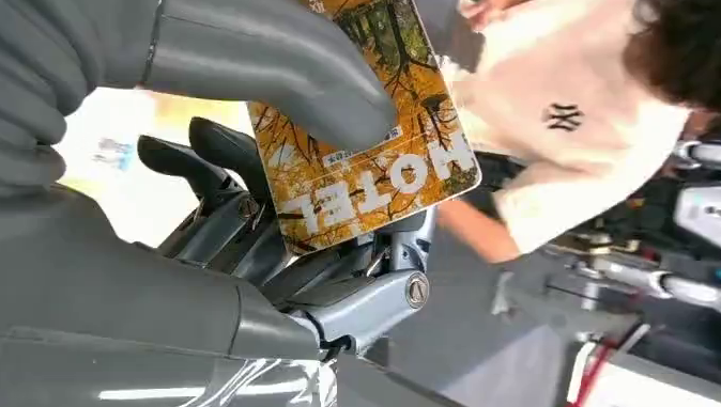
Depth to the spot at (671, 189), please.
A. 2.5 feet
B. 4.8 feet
B.
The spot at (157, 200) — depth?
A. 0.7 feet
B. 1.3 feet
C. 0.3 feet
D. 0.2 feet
B.
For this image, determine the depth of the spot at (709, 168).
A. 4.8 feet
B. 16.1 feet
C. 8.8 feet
A.
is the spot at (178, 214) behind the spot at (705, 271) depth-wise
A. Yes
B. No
B.
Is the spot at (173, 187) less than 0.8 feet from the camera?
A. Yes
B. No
B.
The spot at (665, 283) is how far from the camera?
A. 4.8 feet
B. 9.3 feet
A.
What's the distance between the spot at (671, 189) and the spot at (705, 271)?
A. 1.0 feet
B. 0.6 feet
A.
